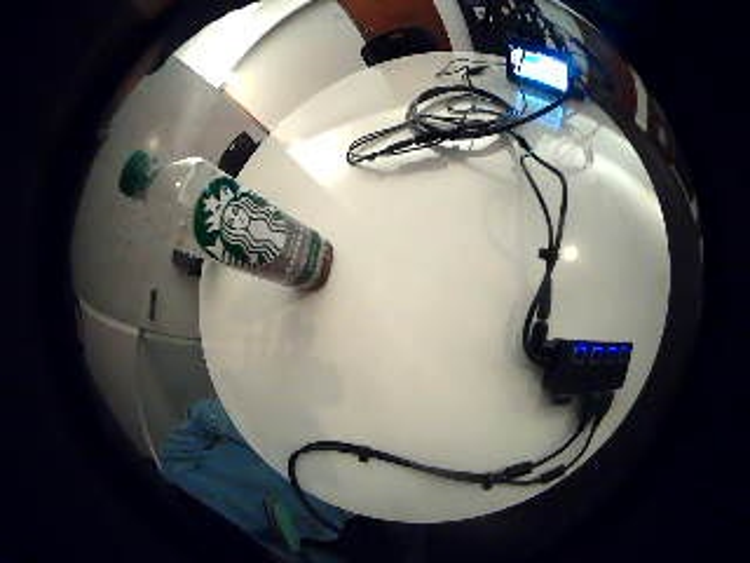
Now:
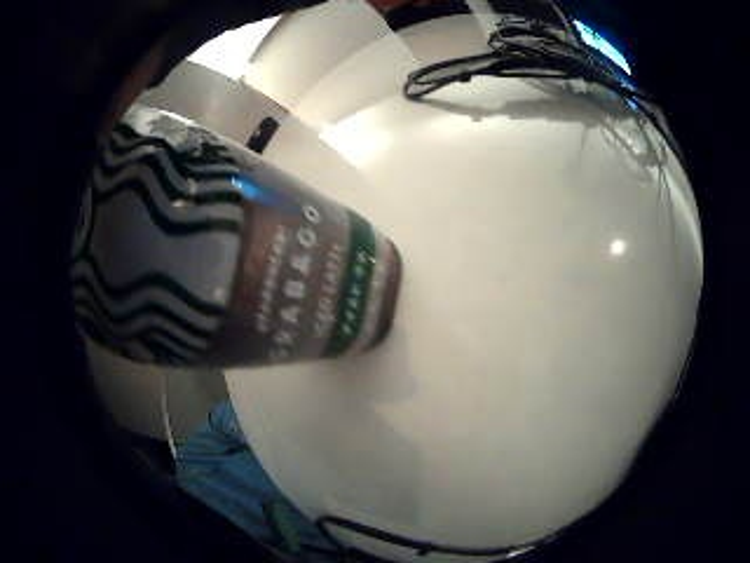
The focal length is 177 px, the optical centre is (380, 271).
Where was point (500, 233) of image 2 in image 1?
[368, 237]
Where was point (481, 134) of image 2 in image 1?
[373, 192]
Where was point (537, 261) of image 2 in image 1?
[380, 246]
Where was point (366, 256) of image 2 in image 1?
[316, 245]
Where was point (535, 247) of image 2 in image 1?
[380, 241]
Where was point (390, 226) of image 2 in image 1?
[330, 235]
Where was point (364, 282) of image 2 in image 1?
[315, 254]
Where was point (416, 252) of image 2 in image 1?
[338, 247]
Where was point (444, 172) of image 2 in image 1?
[353, 212]
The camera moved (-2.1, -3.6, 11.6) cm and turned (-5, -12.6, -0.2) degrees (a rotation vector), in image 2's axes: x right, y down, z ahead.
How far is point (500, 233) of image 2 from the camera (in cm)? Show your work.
Match in image 1: (368, 237)
Lens distortion: too large to triangulate
Estimated depth ≈ 6.2 cm
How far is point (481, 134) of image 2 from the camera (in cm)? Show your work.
Match in image 1: (373, 192)
Lens distortion: too large to triangulate
Estimated depth ≈ 7.3 cm
